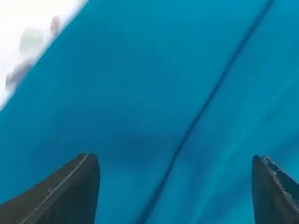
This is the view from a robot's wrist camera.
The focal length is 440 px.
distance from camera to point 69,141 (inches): 8.1
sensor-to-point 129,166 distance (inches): 8.4
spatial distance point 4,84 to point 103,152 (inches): 2.1
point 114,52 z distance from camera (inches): 7.9
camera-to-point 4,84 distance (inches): 7.7
